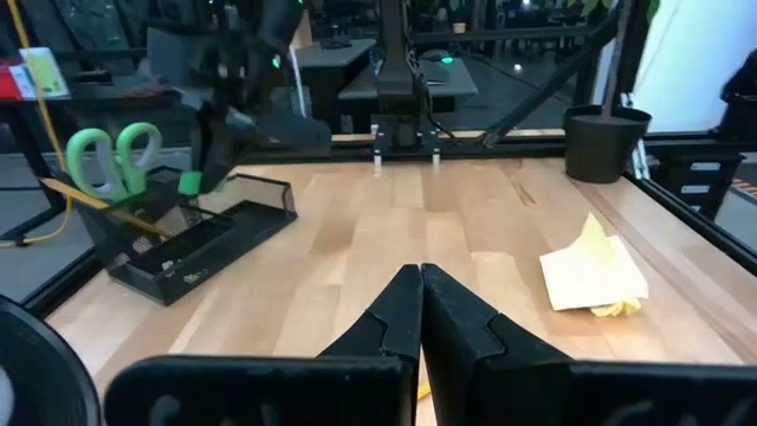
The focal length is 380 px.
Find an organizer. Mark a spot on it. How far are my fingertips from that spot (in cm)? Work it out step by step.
Where the fingertips would meet: pixel (417, 283), depth ≈ 11.0 cm
Organizer: pixel (169, 236), depth ≈ 44.3 cm
Ahead = object depth - fingertip depth = 44.3 - 11.0 = 33.3 cm
Right of the fingertips ≈ -25.7 cm
Down from the fingertips ≈ 0.3 cm
Straight-line distance = sqrt(ahead^2 + right^2 + down^2) = sqrt(33.3^2 + (-25.7)^2 + 0.3^2) = 42.1 cm
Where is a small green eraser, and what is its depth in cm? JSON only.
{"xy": [191, 179], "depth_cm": 35.1}
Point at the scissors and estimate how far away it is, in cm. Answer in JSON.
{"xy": [120, 187], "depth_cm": 35.9}
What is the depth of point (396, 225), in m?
0.506
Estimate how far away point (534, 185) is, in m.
0.600
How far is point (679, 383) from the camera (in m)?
0.034
